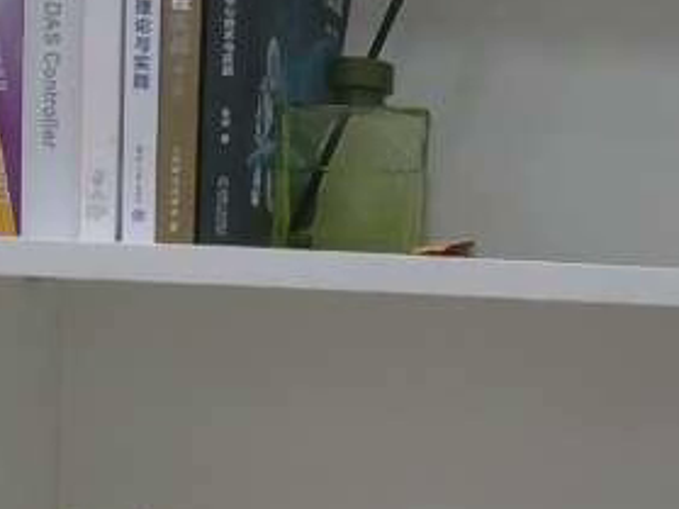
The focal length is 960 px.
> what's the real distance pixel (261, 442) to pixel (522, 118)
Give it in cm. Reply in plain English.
Close to 29.8 cm.
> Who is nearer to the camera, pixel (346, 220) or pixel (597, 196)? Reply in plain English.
It's pixel (346, 220).
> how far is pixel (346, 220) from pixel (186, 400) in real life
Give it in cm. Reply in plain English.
That's roughly 21.2 cm.
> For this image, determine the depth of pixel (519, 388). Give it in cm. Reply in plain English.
The depth is 68.1 cm.
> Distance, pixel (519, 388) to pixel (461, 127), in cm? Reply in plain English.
The distance is about 19.1 cm.
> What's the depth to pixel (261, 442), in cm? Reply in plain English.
69.3 cm.
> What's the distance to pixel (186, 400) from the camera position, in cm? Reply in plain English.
It's about 69.8 cm away.
